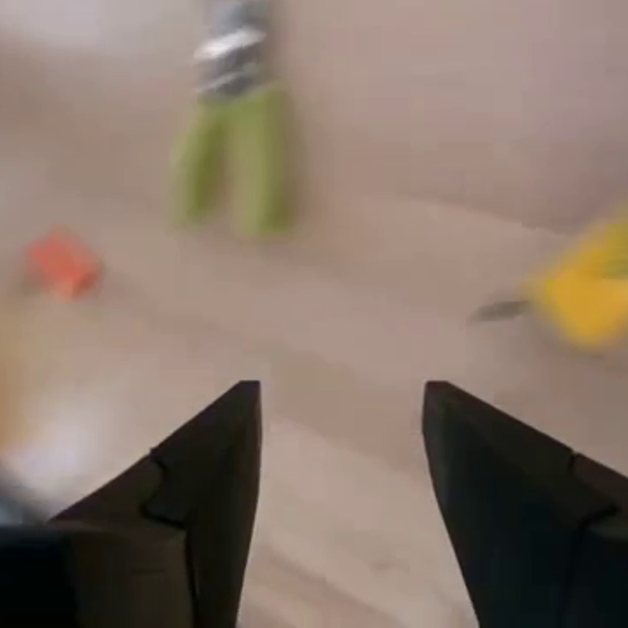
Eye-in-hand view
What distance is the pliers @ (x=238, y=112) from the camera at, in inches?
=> Maybe 12.1 inches.
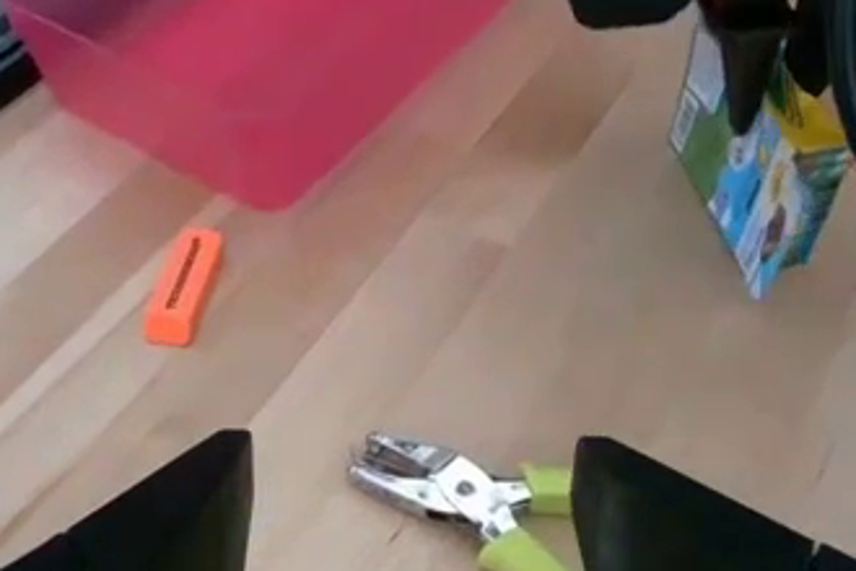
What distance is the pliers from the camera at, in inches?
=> Maybe 12.3 inches.
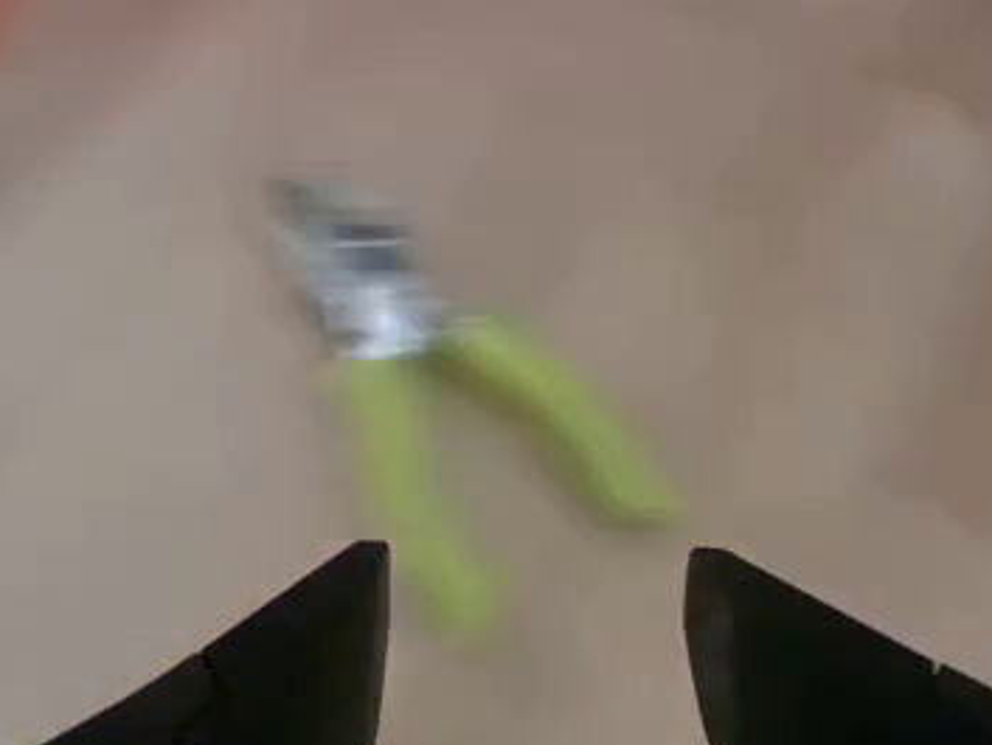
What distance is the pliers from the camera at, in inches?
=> Maybe 9.8 inches.
